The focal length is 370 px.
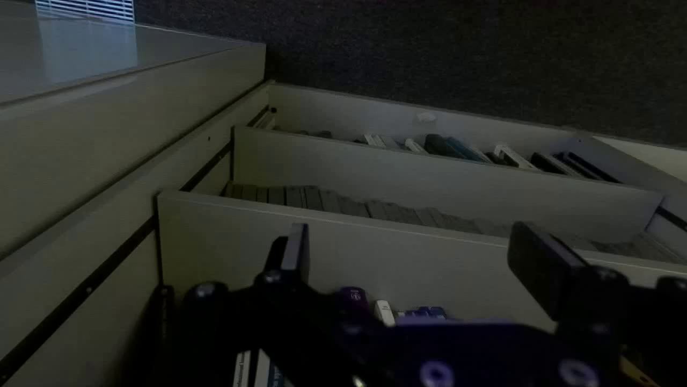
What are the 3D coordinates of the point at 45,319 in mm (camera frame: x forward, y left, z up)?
(371, 295, -127)

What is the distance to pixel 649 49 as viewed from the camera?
112.6 cm

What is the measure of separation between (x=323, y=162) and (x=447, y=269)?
0.418 m

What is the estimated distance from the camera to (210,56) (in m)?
0.712

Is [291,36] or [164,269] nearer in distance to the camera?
[164,269]

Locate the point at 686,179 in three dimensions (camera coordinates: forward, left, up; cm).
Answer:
(120.4, -114.0, 4.3)

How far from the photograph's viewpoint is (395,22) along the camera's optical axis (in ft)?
3.649

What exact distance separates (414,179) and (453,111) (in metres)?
0.443

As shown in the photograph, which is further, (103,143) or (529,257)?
(103,143)

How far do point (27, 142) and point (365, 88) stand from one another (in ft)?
3.232

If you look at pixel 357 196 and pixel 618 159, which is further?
pixel 618 159

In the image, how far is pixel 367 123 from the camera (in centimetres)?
116.1

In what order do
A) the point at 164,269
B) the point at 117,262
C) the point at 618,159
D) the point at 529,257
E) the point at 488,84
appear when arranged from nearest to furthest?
1. the point at 529,257
2. the point at 117,262
3. the point at 164,269
4. the point at 618,159
5. the point at 488,84

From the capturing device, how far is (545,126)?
117.5 centimetres

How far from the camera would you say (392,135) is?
46.10 inches

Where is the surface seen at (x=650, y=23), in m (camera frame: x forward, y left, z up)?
(1.095, -0.931, 0.503)

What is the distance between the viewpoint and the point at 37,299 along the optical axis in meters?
0.356

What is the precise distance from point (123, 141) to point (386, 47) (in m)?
0.882

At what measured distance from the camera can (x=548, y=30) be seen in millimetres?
1109

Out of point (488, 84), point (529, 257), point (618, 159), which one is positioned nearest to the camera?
point (529, 257)

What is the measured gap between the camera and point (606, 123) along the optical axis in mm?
1222

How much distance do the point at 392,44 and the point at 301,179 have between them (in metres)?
0.563

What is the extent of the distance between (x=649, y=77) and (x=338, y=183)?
1.076 metres
